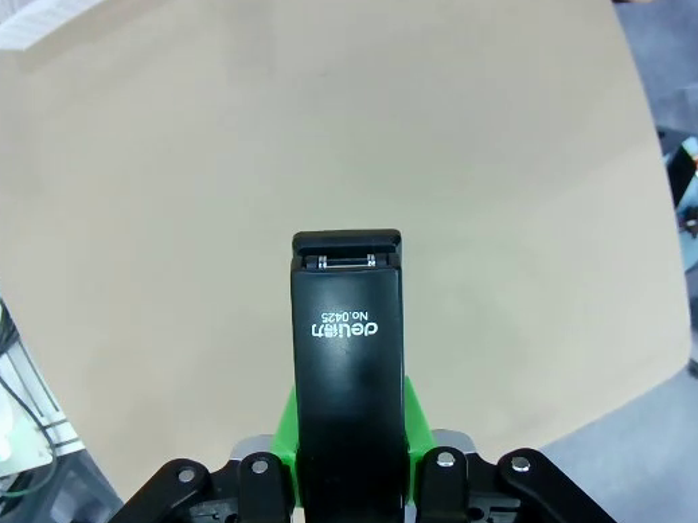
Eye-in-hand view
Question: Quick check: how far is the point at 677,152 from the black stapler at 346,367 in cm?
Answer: 103.9 centimeters.

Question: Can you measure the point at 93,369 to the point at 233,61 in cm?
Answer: 28.5 centimeters.

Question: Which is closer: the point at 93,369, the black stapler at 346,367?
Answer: The black stapler at 346,367.

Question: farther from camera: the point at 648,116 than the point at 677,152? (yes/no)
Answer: No.

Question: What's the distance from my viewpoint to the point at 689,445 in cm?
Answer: 156.6 centimeters.

